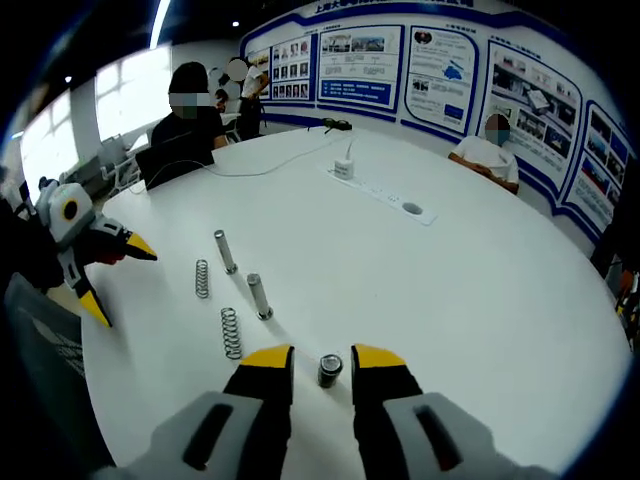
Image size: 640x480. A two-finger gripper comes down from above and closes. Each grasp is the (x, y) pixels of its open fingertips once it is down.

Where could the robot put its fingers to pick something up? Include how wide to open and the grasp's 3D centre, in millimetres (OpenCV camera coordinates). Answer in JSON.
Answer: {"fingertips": [[305, 367], [351, 379]], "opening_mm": 36, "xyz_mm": [3, 94, 137]}

